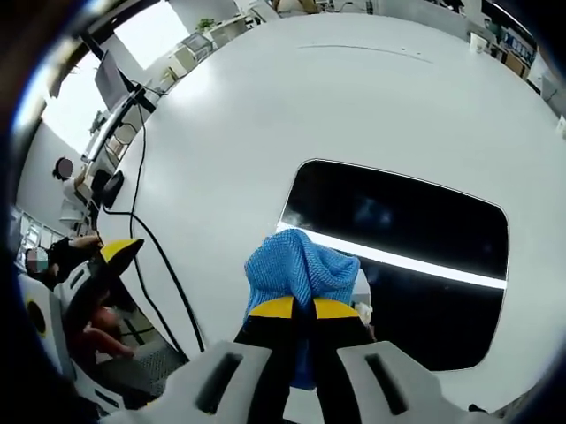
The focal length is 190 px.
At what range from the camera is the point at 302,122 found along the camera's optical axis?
199mm

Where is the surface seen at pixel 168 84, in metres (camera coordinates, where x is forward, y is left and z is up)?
(2.520, 2.636, 2.762)

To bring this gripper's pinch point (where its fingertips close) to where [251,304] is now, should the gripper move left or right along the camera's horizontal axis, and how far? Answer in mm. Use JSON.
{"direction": "left", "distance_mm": 39}

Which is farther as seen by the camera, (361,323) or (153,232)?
(153,232)

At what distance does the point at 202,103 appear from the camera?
0.291m

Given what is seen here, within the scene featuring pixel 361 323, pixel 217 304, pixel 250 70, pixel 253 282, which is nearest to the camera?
pixel 361 323

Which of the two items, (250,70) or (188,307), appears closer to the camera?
(188,307)

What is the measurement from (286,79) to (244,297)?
0.310m

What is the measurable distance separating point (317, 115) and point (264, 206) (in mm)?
126

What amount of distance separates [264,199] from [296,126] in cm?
9.5

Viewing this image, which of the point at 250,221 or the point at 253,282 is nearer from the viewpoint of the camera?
the point at 253,282

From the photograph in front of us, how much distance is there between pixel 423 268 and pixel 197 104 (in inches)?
17.42

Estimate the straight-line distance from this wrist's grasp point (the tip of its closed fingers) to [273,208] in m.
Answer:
0.080

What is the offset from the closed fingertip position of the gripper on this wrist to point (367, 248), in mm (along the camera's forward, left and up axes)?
(5, -46, 29)

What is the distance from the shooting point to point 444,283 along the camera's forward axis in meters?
0.105

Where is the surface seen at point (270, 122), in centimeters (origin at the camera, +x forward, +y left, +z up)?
(21.1, 2.9, 11.6)

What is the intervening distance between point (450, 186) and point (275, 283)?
178 millimetres

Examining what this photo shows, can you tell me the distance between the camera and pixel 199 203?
19.6 centimetres

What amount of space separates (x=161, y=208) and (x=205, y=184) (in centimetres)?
8.8

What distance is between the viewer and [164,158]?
261 millimetres

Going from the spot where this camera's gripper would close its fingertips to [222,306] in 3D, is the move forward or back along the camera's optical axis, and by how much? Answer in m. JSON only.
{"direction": "forward", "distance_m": 0.022}

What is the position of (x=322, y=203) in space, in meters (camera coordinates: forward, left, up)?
(0.155, -0.025, 0.009)

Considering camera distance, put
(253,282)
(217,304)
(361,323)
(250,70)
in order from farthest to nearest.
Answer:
(250,70) > (217,304) > (253,282) > (361,323)

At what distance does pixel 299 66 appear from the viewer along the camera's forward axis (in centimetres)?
25.5

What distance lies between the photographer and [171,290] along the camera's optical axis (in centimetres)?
16.8

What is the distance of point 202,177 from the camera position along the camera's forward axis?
0.686ft

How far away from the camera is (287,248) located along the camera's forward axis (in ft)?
0.342
